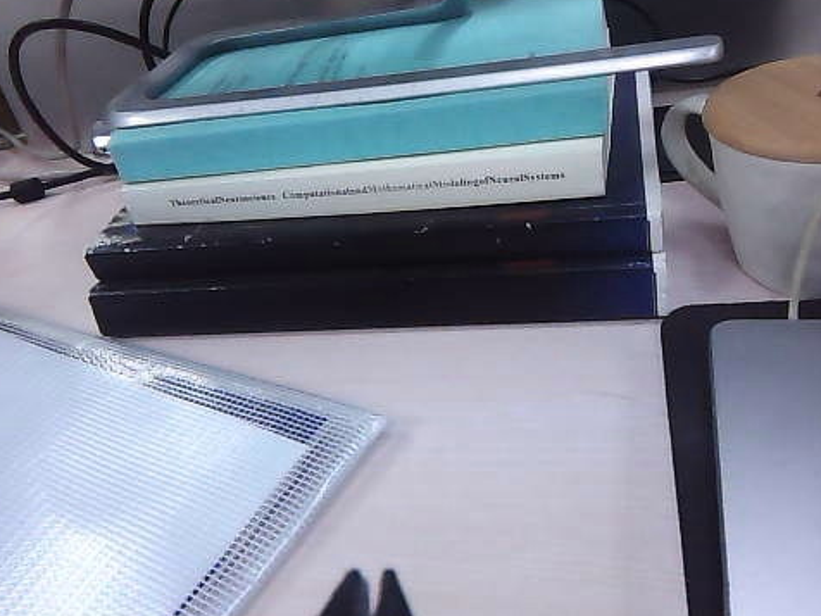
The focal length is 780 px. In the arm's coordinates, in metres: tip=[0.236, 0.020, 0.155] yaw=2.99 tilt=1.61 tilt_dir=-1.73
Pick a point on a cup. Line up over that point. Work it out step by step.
Cup: pixel (770, 195)
Going straight down, the gripper lands: below the image
Gap right in the image ≈ 0.126 m
Gap up in the image ≈ 0.245 m
Image right, in the arm's axes = (cos(yaw), sin(yaw)) = (cos(2.99), sin(2.99)) = (-0.989, 0.151)
Image up, in the arm's axes = (-sin(yaw), cos(yaw)) = (-0.151, -0.989)
Move = gap right × image right + gap up × image up = 0.126 × (-0.989, 0.151) + 0.245 × (-0.151, -0.989) = (-0.162, -0.223) m
Goal = tip + move = (0.236, 0.020) + (-0.162, -0.223) = (0.074, -0.203) m
Length of the move = √((-0.162)² + (-0.223)²) = 0.276 m
Lined up before the move (within 0.02 m)? 0.276 ≥ 0.02, so no
